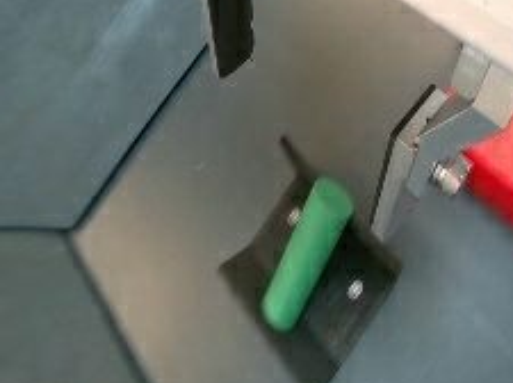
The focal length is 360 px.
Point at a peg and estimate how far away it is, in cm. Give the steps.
Location: (304, 256)
Opposite edges: (287, 245), (324, 264)
Apparent span = √((324 − 287)² + (264 − 245)²) = 42 px
True span ≈ 3.0 cm
Distance from the camera = focal length × true span ÷ apparent span = 360 × 3.0 ÷ 42 = 25.7 cm
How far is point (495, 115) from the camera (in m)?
0.09
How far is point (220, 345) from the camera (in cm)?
34.4
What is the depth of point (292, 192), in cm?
34.7
